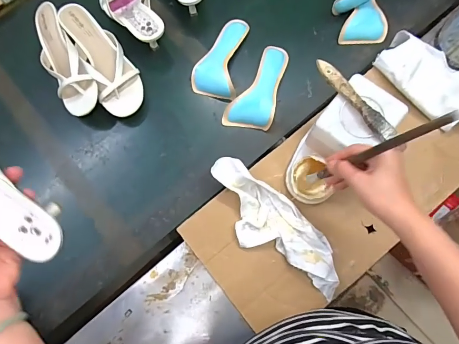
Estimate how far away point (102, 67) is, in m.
0.637
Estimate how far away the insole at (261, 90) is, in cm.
64.7
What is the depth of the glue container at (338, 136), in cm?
54.3
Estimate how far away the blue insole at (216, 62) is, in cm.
67.0
